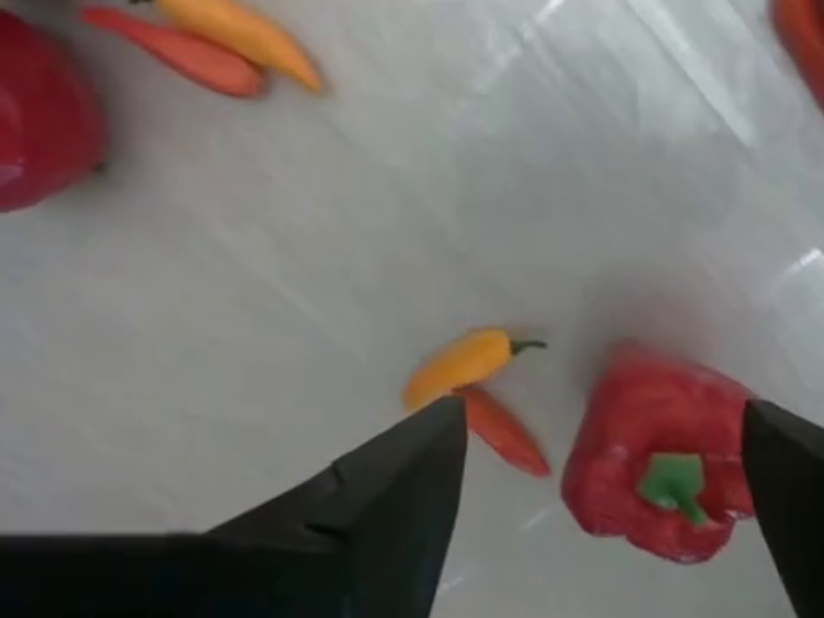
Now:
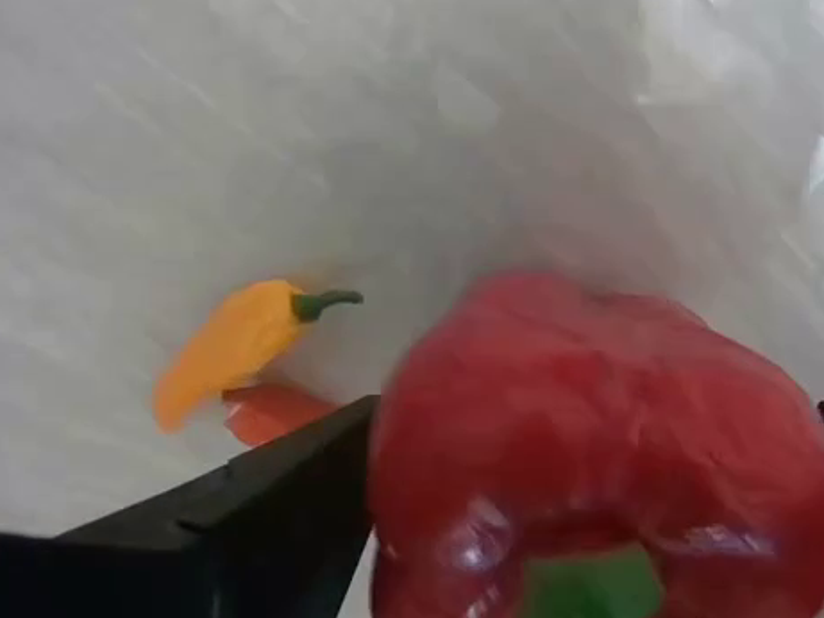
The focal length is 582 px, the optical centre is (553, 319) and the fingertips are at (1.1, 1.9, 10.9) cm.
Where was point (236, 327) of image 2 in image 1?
[475, 353]
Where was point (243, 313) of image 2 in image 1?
[480, 346]
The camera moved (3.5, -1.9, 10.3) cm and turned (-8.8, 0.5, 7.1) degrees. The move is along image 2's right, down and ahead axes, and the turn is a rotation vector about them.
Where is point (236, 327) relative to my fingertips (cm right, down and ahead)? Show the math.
In image 1: (475, 353)
Lens distortion: small
Corrected for the turn = (475, 353) rotated by (8.8, -0.5, -7.1) degrees = (469, 273)
Parallax in x = 469 - 236 = 233 px
Pixels from centre = 469 - 553 = -84 px
Depth = (focal length · move right - pixels from centre · move ahead) / parallax = (582 · 3.5 - (-84) · 10.3) / 233 = (2037 - (-865.2)) / 233 = 2902.2 / 233 = 12.5 cm
Right of the camera = (x - centre x) · depth / focal length = (236 - 553) · 12.5 / 582 = -6.8 cm
Down from the camera = (y - centre y) · depth / focal length = (327 - 319) · 12.5 / 582 = 0.2 cm
From the fingertips = (right, down, depth) - fingertips = (-6.8, 0.2, 12.5) - (1.1, 1.9, 10.9) = (-7.9, -1.7, 1.6) cm
If I closed now, would that point be between the fingertips? no
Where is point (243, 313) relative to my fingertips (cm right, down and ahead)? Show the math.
In image 1: (480, 346)
Lens distortion: small
Corrected for the turn = (480, 346) rotated by (8.8, -0.5, -7.1) degrees = (473, 266)
Parallax in x = 473 - 243 = 230 px
Pixels from centre = 473 - 553 = -80 px
Depth = (focal length · move right - pixels from centre · move ahead) / parallax = (582 · 3.5 - (-80) · 10.3) / 230 = (2037 - (-824)) / 230 = 2861 / 230 = 12.4 cm
Right of the camera = (x - centre x) · depth / focal length = (243 - 553) · 12.4 / 582 = -6.6 cm
Down from the camera = (y - centre y) · depth / focal length = (313 - 319) · 12.4 / 582 = -0.1 cm
From the fingertips = (right, down, depth) - fingertips = (-6.6, -0.1, 12.4) - (1.1, 1.9, 10.9) = (-7.7, -2.0, 1.5) cm
If I closed now, would that point be between the fingertips? no
